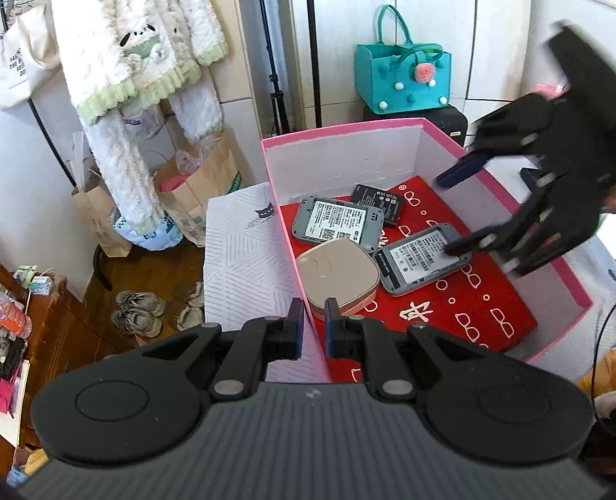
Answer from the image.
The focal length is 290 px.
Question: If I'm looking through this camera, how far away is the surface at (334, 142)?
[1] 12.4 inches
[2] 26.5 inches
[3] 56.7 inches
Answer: [1] 12.4 inches

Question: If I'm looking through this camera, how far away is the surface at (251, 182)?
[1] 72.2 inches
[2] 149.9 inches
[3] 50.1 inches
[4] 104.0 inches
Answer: [3] 50.1 inches

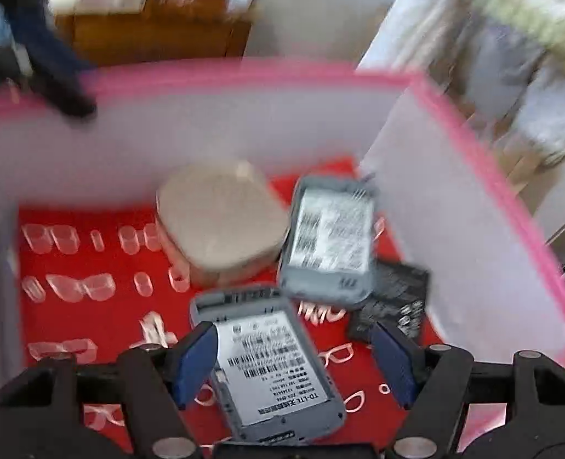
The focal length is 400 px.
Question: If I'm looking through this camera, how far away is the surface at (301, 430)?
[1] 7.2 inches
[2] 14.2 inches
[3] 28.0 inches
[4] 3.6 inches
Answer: [1] 7.2 inches

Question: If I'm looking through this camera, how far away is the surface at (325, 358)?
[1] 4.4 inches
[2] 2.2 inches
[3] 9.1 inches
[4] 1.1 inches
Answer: [3] 9.1 inches

